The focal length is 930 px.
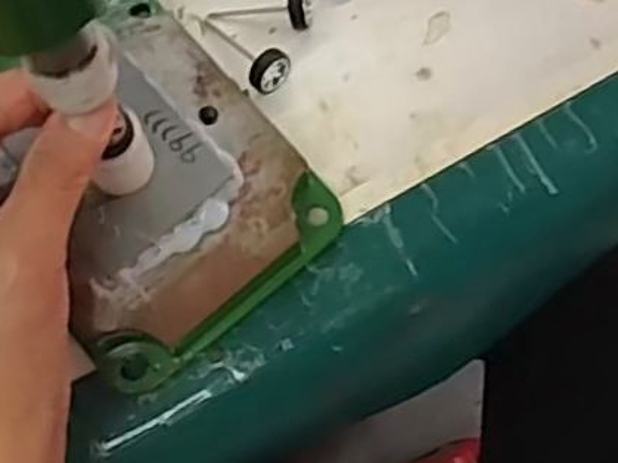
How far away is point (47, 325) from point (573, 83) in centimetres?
25.3

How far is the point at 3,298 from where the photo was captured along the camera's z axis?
0.28 m

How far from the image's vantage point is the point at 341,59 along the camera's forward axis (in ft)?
1.37

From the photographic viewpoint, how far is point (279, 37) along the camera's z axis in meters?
0.42

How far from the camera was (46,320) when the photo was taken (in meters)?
0.28

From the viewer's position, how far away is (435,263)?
39.5 cm

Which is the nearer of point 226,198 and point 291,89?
point 226,198

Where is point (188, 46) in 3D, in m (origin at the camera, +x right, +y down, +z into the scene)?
(-0.051, -0.078, 0.386)

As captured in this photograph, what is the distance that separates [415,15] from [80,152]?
19.6 centimetres

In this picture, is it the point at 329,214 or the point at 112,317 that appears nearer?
the point at 112,317

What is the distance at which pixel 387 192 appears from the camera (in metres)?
0.40

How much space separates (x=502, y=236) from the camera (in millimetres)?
404

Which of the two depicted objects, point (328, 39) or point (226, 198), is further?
point (328, 39)

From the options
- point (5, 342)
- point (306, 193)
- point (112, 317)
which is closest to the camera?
point (5, 342)

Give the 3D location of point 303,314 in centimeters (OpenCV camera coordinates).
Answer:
(-0.2, 3.4, 38.9)

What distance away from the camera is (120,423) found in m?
0.38

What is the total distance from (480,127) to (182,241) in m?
0.14

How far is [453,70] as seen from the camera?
41.8 cm

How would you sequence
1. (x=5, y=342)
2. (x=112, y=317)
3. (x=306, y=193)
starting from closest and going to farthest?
(x=5, y=342) → (x=112, y=317) → (x=306, y=193)

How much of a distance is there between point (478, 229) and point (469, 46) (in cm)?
8.6

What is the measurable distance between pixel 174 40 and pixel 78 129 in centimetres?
10.6

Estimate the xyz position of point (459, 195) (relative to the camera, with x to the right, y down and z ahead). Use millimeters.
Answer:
(64, -16, 402)

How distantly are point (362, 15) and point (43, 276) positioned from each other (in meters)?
0.21
